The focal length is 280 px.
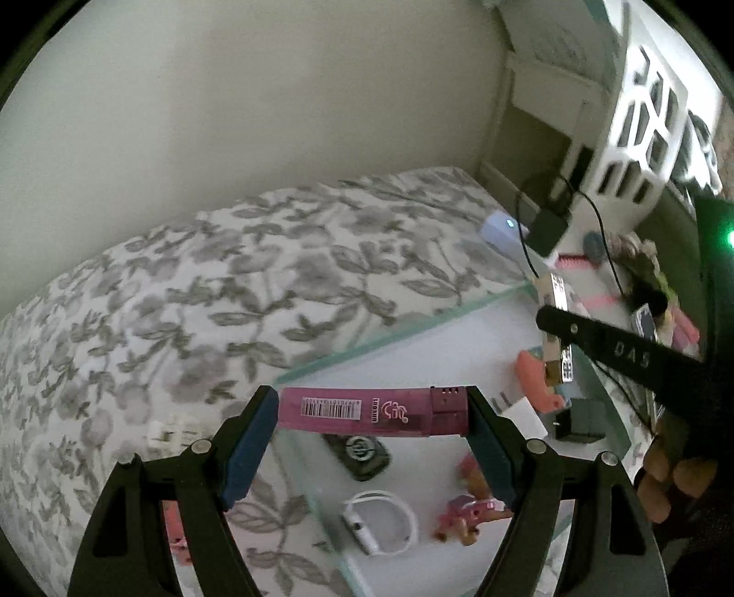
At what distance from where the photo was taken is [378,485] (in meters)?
0.193

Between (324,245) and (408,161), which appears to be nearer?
(324,245)

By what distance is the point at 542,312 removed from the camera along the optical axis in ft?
0.539

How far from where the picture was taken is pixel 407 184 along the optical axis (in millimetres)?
437

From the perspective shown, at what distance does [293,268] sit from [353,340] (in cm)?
11.6

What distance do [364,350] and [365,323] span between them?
4.7 cm

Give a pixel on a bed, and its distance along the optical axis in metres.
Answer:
[192, 294], 0.290 metres

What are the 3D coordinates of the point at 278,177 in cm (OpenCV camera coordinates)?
(-15.1, -23.8, 43.0)

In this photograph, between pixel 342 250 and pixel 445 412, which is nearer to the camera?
pixel 445 412

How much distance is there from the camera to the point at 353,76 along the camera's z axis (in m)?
0.330

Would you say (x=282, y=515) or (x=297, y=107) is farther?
(x=297, y=107)

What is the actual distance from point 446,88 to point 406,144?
5.65 inches

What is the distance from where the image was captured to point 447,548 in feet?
0.530

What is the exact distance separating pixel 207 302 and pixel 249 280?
56mm

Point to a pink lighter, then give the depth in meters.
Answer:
(372, 410), 0.105 meters

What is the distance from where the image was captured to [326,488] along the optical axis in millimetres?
190

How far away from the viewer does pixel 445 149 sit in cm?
49.0

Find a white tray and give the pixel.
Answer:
[349,348]

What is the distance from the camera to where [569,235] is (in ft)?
1.189

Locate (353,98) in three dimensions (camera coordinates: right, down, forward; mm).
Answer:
(-20, -358, 363)
